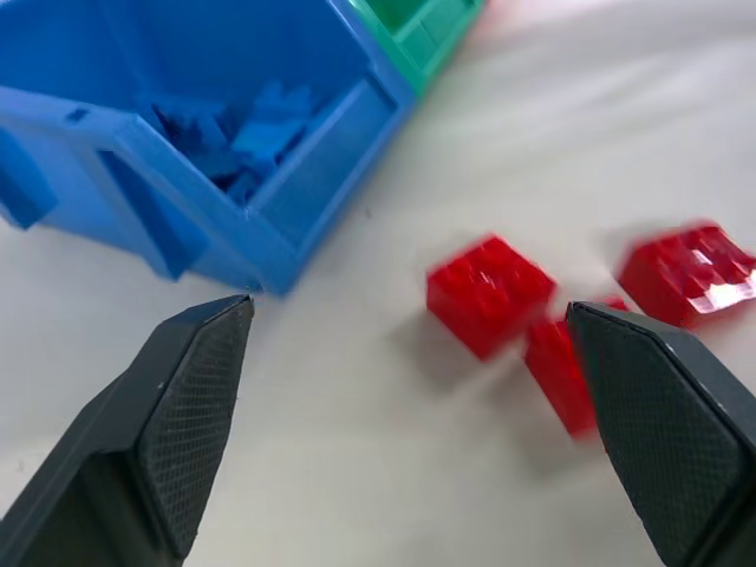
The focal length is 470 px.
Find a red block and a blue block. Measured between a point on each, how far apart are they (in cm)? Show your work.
Red block: at (489, 292), depth ≈ 15.4 cm
Blue block: at (92, 168), depth ≈ 15.5 cm
Difference in the image plane ≈ 13.9 cm
Depth difference = 15.5 - 15.4 = 0.1 cm
Distance = √(difference in the image plane² + depth difference²) = √(13.9² + 0.1²) = 13.9 cm
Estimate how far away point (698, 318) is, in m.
0.15
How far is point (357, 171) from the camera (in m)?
0.19
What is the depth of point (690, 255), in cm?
15.7
